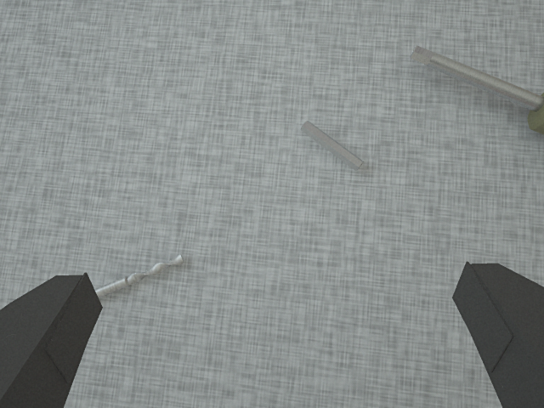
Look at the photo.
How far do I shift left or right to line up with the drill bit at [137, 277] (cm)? 7.3 to the left
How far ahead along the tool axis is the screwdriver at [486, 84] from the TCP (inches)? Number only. 4.8
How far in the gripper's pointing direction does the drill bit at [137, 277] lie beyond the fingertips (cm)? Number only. 7.4
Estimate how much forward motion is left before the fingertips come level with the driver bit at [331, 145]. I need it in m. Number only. 0.115
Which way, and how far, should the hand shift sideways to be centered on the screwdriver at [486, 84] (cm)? 11.1 to the right
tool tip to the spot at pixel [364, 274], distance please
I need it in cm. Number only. 11.1
